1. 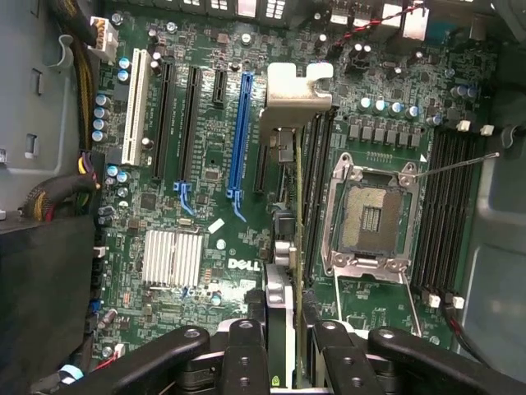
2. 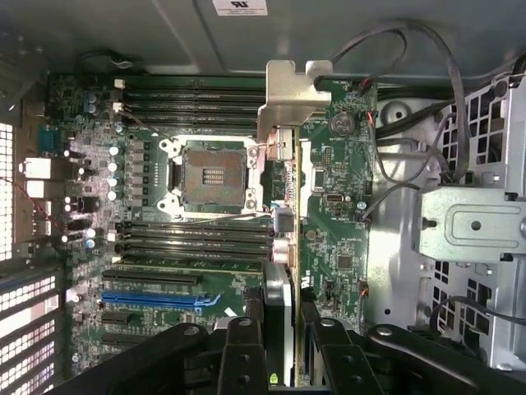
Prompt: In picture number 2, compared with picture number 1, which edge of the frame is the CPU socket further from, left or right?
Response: right

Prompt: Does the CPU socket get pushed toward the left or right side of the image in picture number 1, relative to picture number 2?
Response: right

